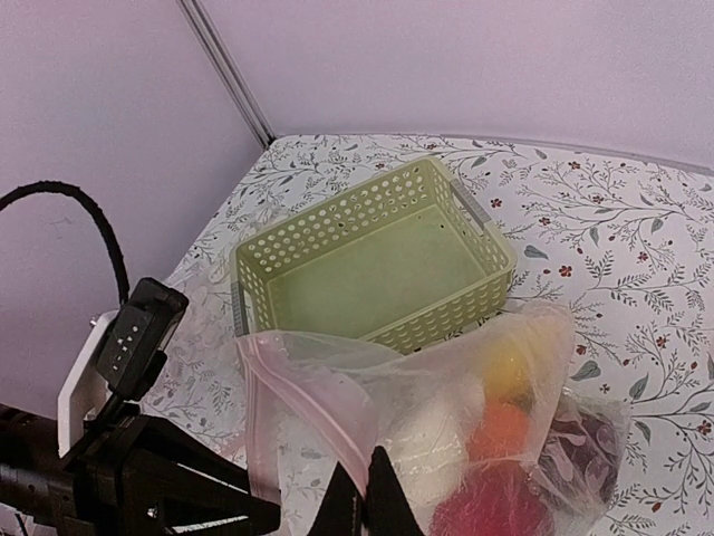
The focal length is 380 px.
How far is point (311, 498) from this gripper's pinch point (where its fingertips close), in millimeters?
312

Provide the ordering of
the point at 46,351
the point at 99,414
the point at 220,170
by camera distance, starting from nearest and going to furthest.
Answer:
the point at 99,414 → the point at 46,351 → the point at 220,170

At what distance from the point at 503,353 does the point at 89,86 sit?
2.275ft

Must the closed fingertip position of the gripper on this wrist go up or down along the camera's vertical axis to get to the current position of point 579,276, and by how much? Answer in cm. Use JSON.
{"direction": "up", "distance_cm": 4.0}

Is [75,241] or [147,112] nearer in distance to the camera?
[75,241]

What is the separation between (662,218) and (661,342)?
18.2 centimetres

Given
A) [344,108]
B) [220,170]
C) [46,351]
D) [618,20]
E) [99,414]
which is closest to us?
[99,414]

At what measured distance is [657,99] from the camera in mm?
392

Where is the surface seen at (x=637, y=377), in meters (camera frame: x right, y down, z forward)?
(0.283, 0.113, 0.302)

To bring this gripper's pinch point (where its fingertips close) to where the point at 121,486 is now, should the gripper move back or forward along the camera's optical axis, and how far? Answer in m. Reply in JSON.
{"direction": "forward", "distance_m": 0.030}

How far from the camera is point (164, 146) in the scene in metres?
0.63

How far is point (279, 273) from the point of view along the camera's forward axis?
0.53 metres

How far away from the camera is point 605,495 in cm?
24.9

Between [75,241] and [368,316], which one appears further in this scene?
[75,241]

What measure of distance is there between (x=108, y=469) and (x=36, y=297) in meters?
0.53

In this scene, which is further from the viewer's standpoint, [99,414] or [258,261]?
[258,261]

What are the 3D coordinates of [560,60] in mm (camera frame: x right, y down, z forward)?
(286, -289, 432)

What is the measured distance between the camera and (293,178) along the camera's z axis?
681 millimetres

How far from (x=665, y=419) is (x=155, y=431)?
1.387 feet

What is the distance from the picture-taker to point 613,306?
35.6cm

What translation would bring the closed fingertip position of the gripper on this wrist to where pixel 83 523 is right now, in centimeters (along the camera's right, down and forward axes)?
(-11.6, 5.5, 1.1)

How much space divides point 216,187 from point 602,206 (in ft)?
2.34

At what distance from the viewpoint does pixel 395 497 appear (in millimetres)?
68

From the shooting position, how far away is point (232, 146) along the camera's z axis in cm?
77.5

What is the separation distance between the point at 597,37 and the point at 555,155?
195 mm

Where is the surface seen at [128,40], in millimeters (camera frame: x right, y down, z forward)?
(-404, -396, 505)

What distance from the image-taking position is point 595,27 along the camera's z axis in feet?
1.20
